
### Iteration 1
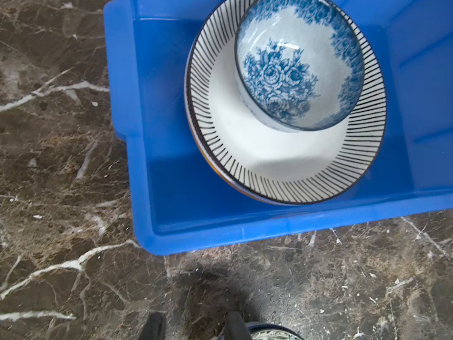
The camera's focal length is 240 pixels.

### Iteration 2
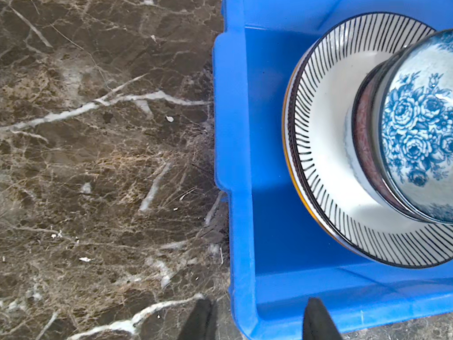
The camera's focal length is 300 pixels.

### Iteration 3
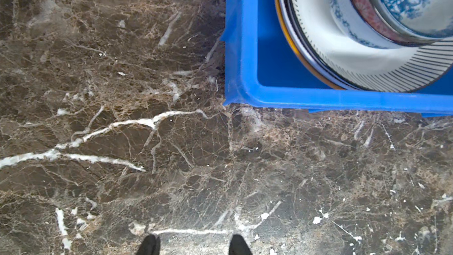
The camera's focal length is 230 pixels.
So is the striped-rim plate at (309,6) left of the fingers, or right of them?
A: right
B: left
A
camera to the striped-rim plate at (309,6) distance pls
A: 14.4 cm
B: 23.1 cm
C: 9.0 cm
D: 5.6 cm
B
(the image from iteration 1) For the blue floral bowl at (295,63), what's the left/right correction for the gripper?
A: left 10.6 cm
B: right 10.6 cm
B
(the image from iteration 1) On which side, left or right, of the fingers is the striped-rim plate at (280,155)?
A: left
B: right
B
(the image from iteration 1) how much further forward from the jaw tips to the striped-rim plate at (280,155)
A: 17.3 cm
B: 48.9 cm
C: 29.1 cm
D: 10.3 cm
A
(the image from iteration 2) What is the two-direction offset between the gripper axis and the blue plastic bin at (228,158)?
Left 1.5 cm, then up 0.7 cm.
